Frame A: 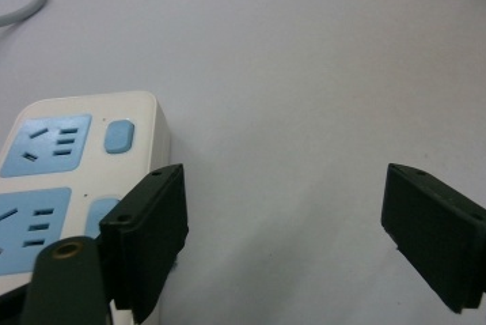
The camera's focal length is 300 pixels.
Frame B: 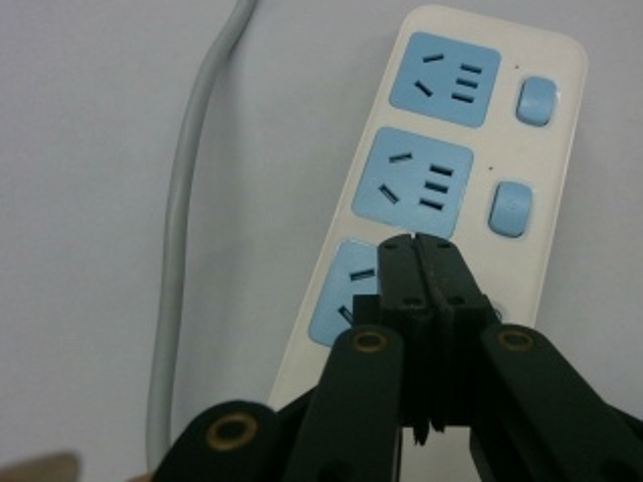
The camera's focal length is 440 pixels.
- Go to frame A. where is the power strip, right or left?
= left
